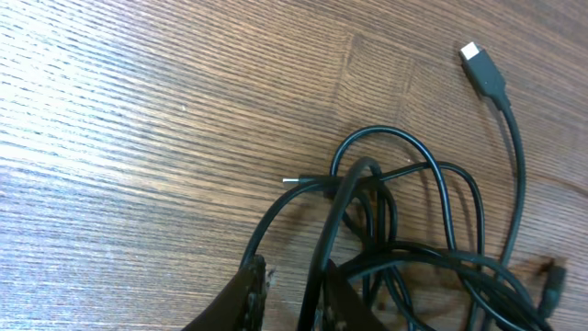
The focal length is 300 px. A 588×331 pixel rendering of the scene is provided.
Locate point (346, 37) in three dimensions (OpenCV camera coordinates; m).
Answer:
(0.025, -0.063, 0.144)

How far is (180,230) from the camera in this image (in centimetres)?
12.6

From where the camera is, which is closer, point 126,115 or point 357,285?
point 126,115

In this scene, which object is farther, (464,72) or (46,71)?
(464,72)

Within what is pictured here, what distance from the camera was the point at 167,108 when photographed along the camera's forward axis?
0.123 metres

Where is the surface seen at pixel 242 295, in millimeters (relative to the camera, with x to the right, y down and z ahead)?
(-12, 30, 68)

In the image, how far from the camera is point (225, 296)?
0.067 metres

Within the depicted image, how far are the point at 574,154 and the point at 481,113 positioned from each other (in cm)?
8.2

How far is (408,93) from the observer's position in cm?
15.5

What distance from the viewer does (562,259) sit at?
0.633 feet

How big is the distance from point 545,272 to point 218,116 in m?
0.222

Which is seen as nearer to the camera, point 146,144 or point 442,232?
point 146,144

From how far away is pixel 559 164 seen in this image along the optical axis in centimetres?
18.9

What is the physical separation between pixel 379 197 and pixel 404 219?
0.080 ft

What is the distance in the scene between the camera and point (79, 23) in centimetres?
11.3

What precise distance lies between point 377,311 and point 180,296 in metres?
0.097

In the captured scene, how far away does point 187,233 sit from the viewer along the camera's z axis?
127 millimetres
